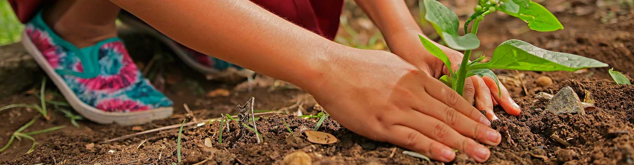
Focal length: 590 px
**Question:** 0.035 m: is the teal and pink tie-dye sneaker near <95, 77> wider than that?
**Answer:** Yes

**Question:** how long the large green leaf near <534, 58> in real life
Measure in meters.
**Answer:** 0.094 m

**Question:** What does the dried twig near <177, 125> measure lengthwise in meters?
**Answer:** 0.175 m

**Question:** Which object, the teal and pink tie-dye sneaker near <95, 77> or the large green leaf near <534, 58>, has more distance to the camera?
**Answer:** The teal and pink tie-dye sneaker

